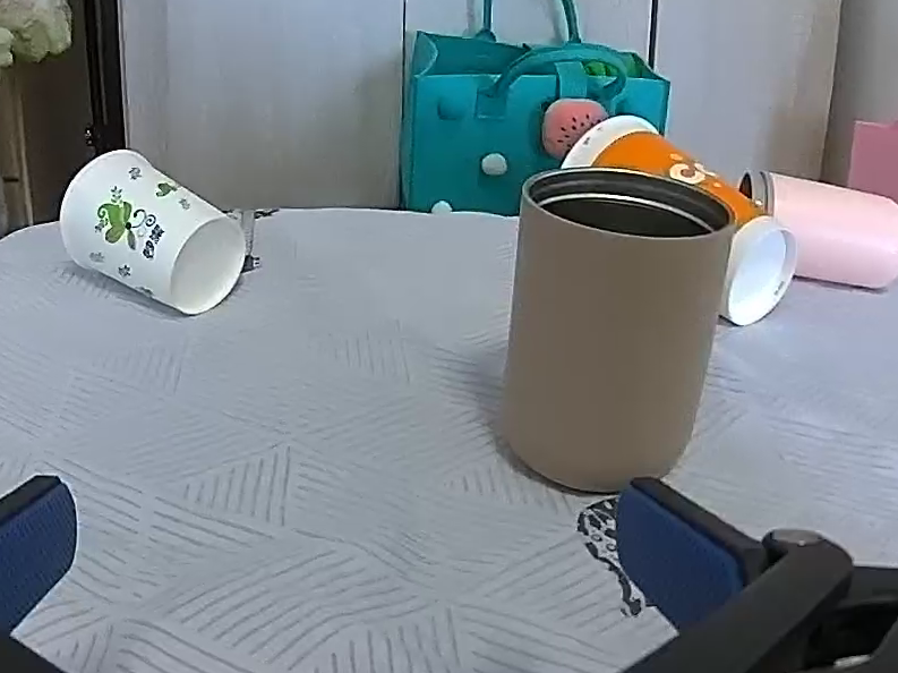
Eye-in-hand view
If a plate must go to the left of both the tan cup @ x=610, y=334 and the orange paper cup @ x=757, y=264 in the image, which one must it go beside, the orange paper cup @ x=757, y=264 or the tan cup @ x=610, y=334? the tan cup
If the tan cup @ x=610, y=334 tows the orange paper cup @ x=757, y=264 behind it, which way is the pair heading in the image, left or right? left
